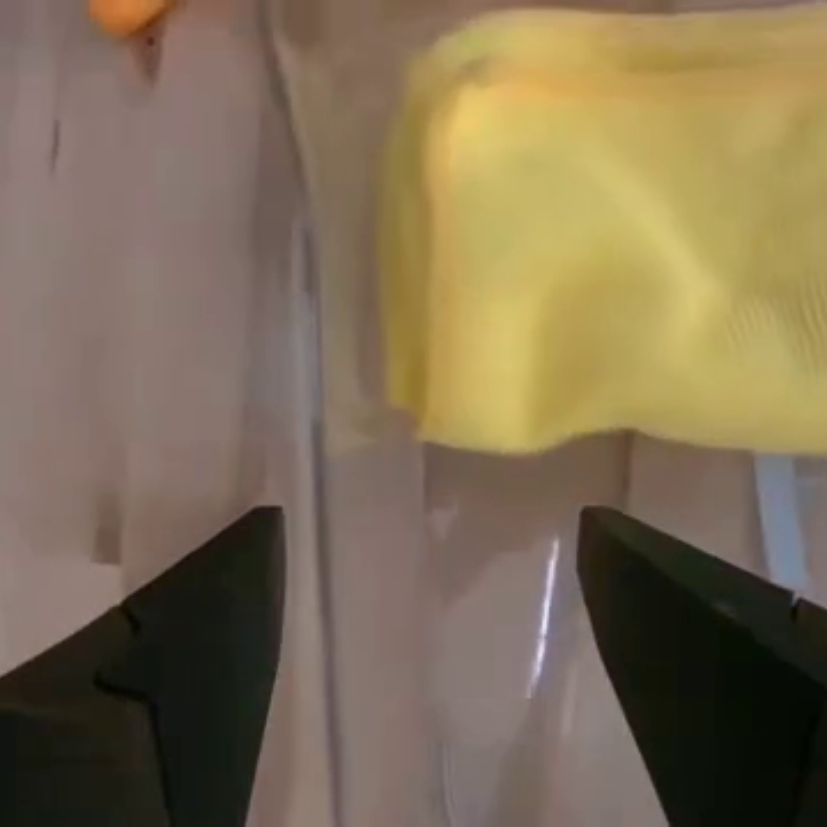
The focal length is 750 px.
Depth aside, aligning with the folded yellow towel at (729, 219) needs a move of 61 millimeters to the right and 40 millimeters up.
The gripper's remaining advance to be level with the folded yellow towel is 60 millimeters.
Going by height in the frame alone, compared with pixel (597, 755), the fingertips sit higher.
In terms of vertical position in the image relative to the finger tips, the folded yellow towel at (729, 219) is further up.
